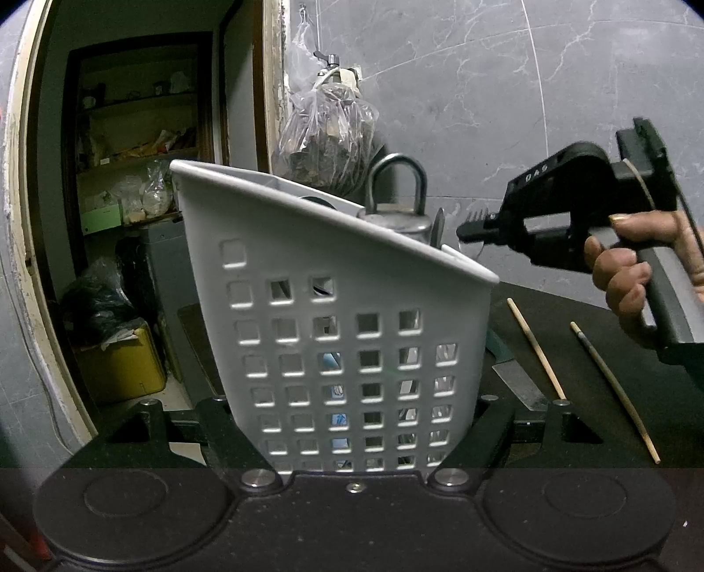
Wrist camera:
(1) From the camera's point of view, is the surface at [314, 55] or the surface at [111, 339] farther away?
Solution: It's the surface at [111, 339].
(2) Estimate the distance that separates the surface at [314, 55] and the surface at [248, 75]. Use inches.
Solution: ~35.6 inches
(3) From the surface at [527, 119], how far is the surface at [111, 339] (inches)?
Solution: That's roughly 68.0 inches.
